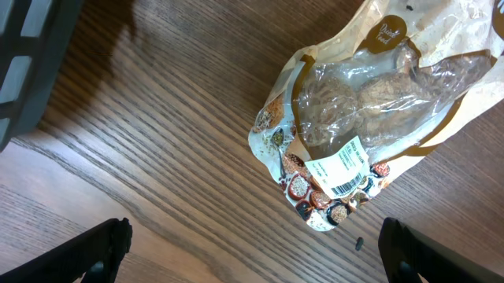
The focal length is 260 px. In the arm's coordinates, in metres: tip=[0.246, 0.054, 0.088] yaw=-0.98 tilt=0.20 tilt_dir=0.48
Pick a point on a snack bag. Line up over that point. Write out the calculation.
Snack bag: at (380, 90)
Spot straight below the gripper: (249, 152)
Gap right in the picture ≈ 0.077 m
Gap up in the picture ≈ 0.048 m
Picture right, in the arm's axes = (cos(yaw), sin(yaw)) = (cos(-0.98), sin(-0.98)) = (0.557, -0.830)
Picture up, in the arm's axes = (-sin(yaw), cos(yaw)) = (0.830, 0.557)
Move = gap right × picture right + gap up × picture up = 0.077 × (0.557, -0.830) + 0.048 × (0.830, 0.557) = (0.083, -0.037) m
Goal = tip + move = (0.246, 0.054) + (0.083, -0.037) = (0.329, 0.017) m
Distance to move = √(0.083² + (-0.037)²) = 0.091 m
Already lined up (within 0.02 m)? 0.091 ≥ 0.02, so no
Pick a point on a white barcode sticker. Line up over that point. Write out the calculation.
White barcode sticker: at (339, 171)
Spot straight below the gripper: (249, 152)
Gap right in the picture ≈ 0.059 m
Gap up in the picture ≈ -0.005 m
Picture right, in the arm's axes = (cos(yaw), sin(yaw)) = (cos(-0.98), sin(-0.98)) = (0.557, -0.830)
Picture up, in the arm's axes = (-sin(yaw), cos(yaw)) = (0.830, 0.557)
Move = gap right × picture right + gap up × picture up = 0.059 × (0.557, -0.830) + (-0.005) × (0.830, 0.557) = (0.029, -0.052) m
Goal = tip + move = (0.246, 0.054) + (0.029, -0.052) = (0.275, 0.002) m
Distance to move = √(0.029² + (-0.052)²) = 0.060 m
Already lined up (within 0.02 m)? 0.060 ≥ 0.02, so no
